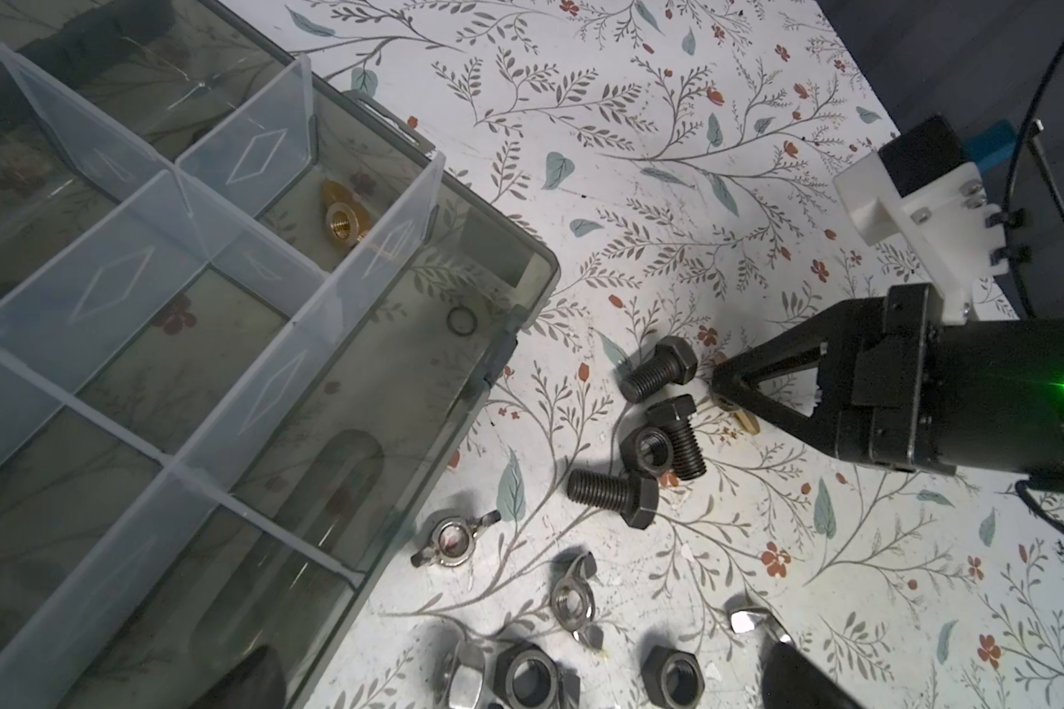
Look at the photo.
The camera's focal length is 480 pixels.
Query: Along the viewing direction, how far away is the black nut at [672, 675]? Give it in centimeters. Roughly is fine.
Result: 22
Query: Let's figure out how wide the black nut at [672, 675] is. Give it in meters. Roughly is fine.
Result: 0.03
